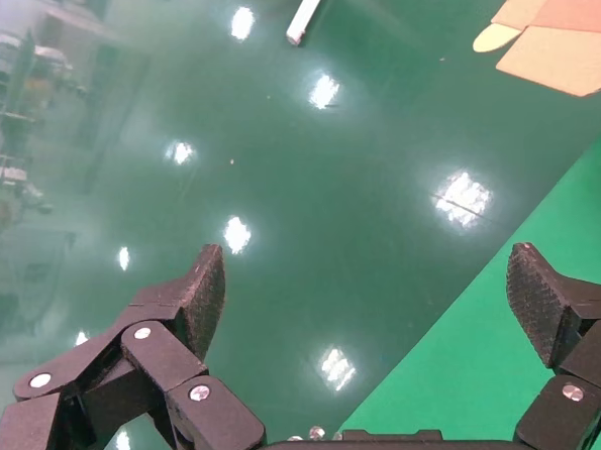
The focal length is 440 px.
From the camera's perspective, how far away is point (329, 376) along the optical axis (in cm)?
42.0

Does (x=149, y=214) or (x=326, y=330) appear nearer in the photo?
(x=326, y=330)

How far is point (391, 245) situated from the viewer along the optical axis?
0.39 m

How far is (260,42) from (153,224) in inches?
11.43

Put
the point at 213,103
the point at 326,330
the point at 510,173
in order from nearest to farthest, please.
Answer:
the point at 510,173
the point at 326,330
the point at 213,103

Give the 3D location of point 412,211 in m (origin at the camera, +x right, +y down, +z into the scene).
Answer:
(0.100, -0.012, 0.383)

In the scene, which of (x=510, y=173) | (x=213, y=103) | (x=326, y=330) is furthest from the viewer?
(x=213, y=103)

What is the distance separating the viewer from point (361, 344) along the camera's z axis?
0.40 meters

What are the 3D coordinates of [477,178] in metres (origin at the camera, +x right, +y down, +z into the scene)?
(0.144, -0.038, 0.346)

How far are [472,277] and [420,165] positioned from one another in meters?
0.11

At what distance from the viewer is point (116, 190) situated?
2.418ft

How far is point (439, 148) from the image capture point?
37.2 centimetres

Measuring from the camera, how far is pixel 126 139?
735mm

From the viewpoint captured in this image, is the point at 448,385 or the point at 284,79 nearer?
the point at 448,385

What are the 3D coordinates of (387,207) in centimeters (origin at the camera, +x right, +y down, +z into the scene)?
(8.1, -1.6, 40.2)

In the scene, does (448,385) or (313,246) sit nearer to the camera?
(448,385)

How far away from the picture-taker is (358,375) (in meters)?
0.40

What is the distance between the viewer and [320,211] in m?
0.46

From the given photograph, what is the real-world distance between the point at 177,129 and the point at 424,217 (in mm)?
405

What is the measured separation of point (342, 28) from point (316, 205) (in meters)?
0.19

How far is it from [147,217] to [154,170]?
0.07 meters

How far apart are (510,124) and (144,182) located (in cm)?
51.7

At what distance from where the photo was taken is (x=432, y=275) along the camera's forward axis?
361mm
